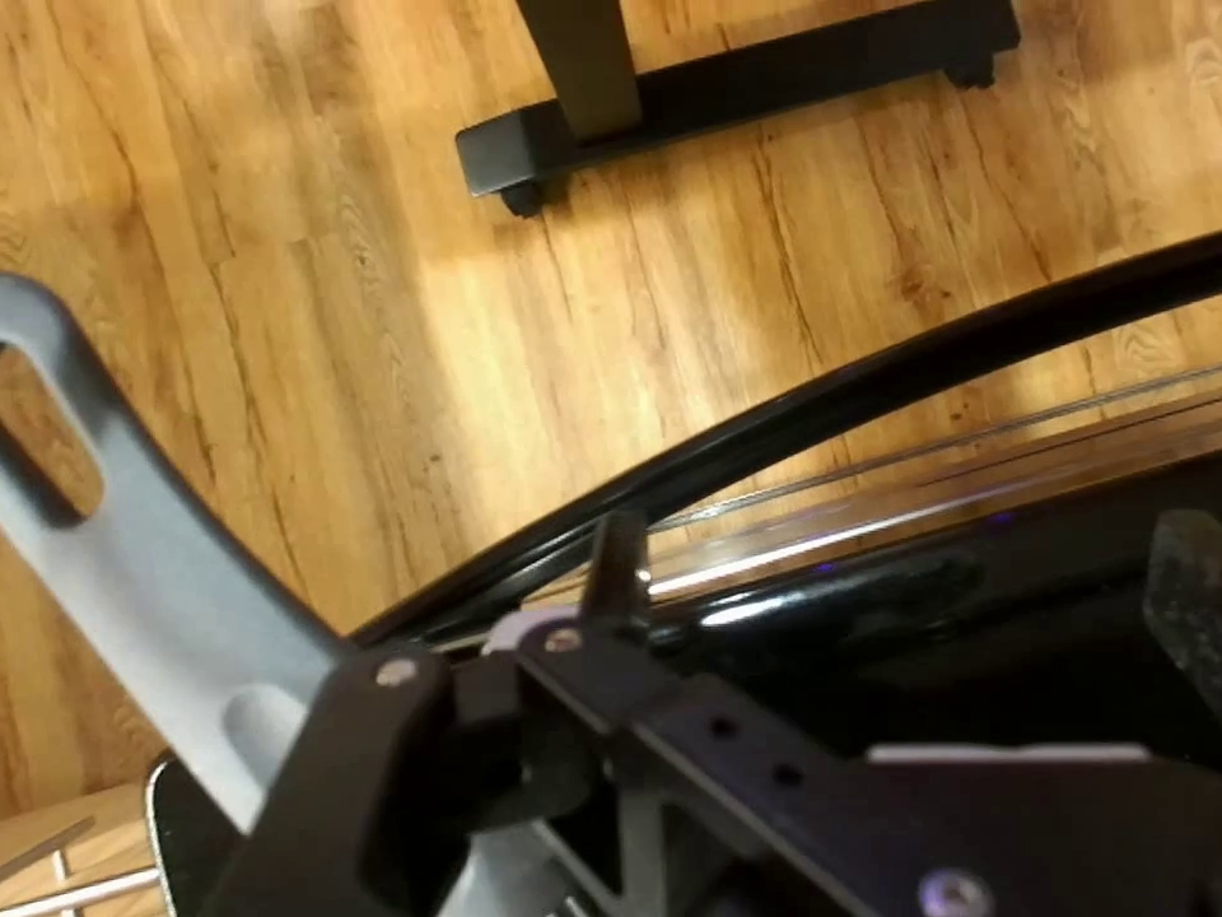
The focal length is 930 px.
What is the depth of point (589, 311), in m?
1.15
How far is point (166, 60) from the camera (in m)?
1.15
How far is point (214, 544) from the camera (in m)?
0.15
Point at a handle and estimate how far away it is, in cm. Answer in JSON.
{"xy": [219, 653], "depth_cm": 14.8}
